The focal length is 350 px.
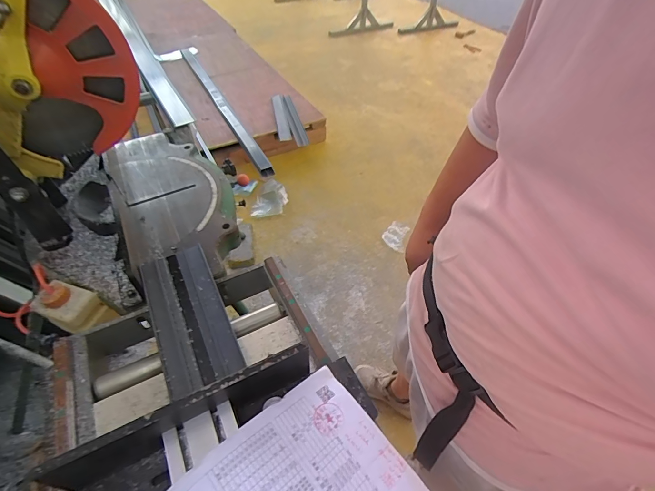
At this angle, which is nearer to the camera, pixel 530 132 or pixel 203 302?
pixel 530 132

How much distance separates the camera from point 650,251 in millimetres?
188

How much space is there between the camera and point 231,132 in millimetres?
2139

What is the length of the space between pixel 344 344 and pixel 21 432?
3.528 ft

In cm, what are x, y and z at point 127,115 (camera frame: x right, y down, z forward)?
(-36.6, -23.8, 64.1)

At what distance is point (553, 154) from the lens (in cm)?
24.9

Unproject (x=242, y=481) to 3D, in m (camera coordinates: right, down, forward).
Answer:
(-0.090, 0.250, 0.370)

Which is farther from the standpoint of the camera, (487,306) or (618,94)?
(487,306)

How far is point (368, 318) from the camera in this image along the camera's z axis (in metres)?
1.483

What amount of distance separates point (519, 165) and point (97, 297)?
2.219 feet

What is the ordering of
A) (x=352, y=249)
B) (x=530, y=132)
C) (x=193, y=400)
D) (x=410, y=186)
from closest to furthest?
(x=530, y=132)
(x=193, y=400)
(x=352, y=249)
(x=410, y=186)

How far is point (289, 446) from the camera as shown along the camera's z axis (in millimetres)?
408

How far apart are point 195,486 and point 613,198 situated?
442 millimetres

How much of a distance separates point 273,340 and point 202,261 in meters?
0.199

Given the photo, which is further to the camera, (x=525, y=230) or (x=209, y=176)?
(x=209, y=176)

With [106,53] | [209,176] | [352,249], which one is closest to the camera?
[106,53]

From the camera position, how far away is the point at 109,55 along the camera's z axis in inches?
22.30

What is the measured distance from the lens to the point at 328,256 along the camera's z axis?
1719 mm

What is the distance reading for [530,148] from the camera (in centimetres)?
27.1

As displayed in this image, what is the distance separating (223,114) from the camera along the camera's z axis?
230.6cm

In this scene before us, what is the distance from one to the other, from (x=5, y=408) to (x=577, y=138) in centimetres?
161.3

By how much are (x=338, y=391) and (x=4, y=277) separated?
106.3 centimetres

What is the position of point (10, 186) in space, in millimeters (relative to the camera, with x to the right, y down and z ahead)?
(-521, -97, 573)
